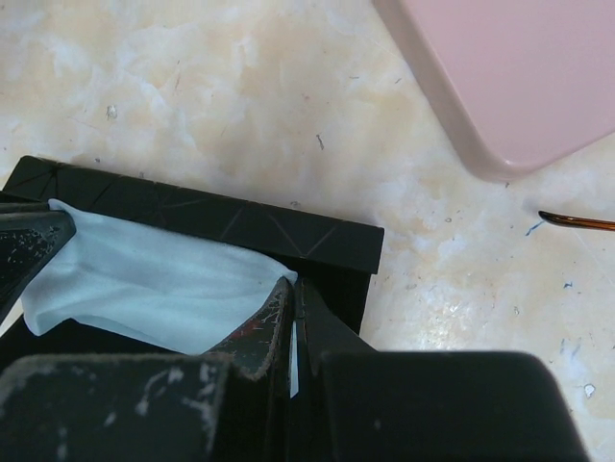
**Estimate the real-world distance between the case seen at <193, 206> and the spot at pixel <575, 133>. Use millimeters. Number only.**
143

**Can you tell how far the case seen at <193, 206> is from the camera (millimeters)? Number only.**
148

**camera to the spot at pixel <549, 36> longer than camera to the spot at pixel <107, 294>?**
no

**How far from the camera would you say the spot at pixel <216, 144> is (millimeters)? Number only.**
178

